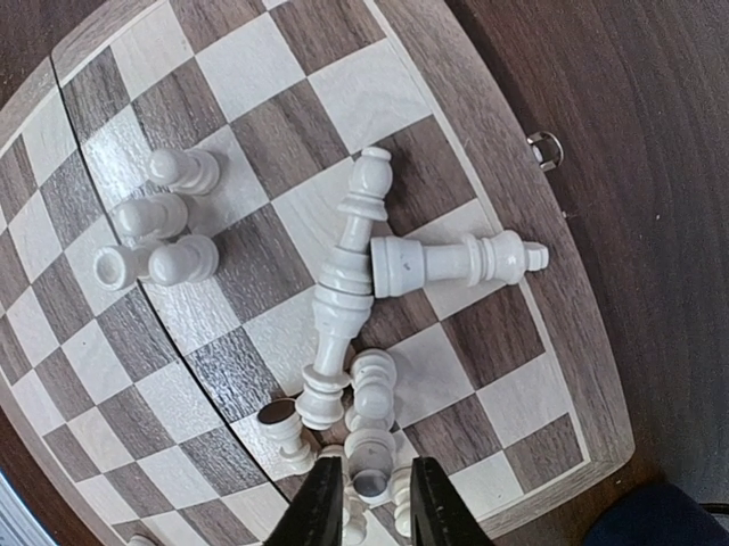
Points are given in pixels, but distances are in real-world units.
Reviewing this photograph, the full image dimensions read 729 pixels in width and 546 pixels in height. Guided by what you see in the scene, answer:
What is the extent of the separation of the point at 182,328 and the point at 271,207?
54 millimetres

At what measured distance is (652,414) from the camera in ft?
0.525

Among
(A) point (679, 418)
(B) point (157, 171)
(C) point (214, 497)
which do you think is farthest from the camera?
(A) point (679, 418)

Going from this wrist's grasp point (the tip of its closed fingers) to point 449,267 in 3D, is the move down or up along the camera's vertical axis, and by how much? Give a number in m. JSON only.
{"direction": "up", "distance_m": 0.055}

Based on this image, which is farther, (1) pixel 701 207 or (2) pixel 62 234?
(1) pixel 701 207

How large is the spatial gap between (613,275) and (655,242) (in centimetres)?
2.9

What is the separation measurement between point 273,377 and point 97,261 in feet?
0.231

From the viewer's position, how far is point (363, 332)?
4.99 inches

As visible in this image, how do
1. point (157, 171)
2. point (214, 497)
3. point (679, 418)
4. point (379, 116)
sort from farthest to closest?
point (679, 418) > point (214, 497) > point (379, 116) > point (157, 171)

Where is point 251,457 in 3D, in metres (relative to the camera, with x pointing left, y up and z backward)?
(0.047, -0.074, -0.134)

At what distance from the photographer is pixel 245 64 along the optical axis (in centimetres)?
11.2

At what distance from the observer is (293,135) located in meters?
0.117

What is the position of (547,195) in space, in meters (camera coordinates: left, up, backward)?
(-0.060, 0.025, -0.119)

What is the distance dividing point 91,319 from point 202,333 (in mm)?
52

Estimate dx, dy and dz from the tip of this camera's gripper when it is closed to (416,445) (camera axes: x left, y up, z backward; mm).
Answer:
(-16, -11, -41)

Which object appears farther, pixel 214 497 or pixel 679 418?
pixel 679 418

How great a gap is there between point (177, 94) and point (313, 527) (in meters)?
0.134

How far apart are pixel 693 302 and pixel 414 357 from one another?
153 mm

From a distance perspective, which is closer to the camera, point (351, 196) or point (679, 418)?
point (351, 196)

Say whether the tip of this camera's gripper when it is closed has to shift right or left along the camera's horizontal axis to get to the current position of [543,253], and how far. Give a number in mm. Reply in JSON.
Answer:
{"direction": "right", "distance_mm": 51}

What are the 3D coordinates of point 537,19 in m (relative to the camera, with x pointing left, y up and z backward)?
(-0.071, 0.107, -0.131)

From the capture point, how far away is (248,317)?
0.126 meters

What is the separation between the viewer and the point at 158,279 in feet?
0.320

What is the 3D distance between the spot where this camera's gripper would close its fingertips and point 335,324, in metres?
0.044

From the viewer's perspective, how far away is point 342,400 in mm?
129

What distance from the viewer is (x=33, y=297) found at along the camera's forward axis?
0.412 ft

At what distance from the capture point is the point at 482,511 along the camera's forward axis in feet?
0.457
